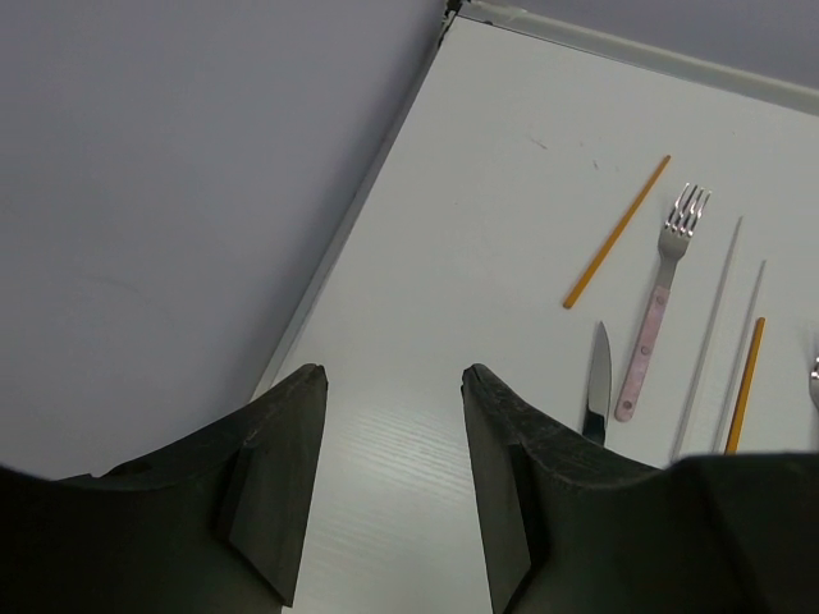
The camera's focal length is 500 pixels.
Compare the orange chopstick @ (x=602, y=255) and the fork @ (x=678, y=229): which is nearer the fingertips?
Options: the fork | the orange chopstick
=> the orange chopstick
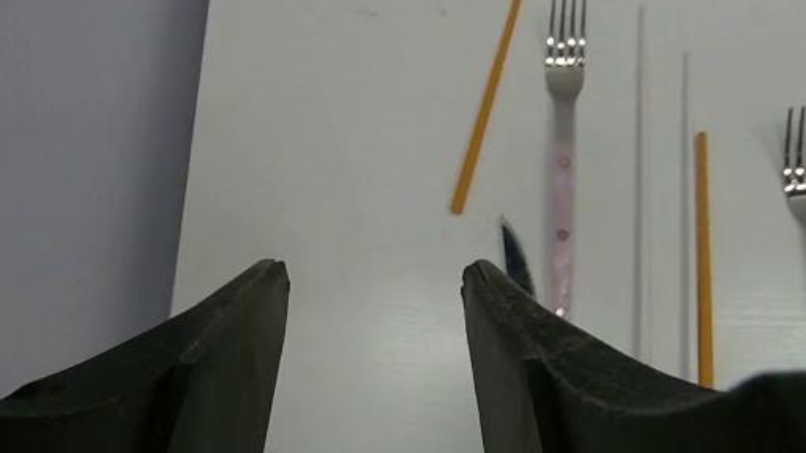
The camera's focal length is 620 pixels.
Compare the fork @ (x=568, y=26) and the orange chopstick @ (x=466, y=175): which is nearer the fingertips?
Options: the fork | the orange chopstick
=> the orange chopstick
